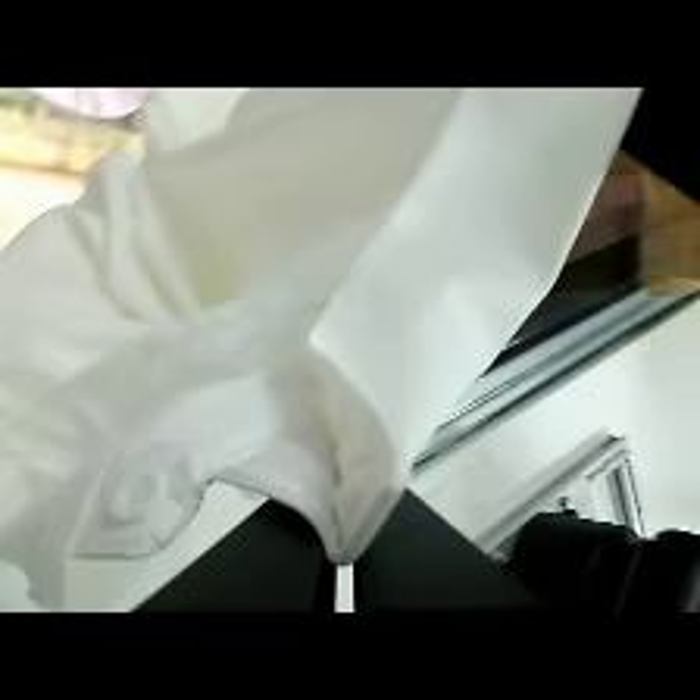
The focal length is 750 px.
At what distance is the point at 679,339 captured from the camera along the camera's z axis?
832 mm

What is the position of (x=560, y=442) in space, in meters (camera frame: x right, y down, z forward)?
(0.213, 0.073, 0.683)

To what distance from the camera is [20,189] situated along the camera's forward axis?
386mm

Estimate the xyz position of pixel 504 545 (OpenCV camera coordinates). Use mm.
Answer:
(150, 154, 632)

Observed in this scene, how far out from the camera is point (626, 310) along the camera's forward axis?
76.5 cm

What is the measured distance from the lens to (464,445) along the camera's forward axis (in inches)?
24.08

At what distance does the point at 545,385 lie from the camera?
2.224 ft

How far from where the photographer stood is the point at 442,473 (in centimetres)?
59.2

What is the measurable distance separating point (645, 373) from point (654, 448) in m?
0.080

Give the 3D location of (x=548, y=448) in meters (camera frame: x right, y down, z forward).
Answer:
(0.198, 0.077, 0.671)

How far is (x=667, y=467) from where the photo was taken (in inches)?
31.69

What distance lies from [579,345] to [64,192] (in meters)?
0.498

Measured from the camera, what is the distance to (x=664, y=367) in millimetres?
808

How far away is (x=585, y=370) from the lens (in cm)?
71.5

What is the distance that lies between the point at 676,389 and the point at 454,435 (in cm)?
35.3

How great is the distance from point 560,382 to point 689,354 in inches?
9.86

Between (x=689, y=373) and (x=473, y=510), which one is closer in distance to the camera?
(x=473, y=510)

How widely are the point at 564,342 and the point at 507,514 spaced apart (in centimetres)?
17.3

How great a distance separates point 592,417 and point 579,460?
5.0cm

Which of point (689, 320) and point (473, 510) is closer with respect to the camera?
point (473, 510)
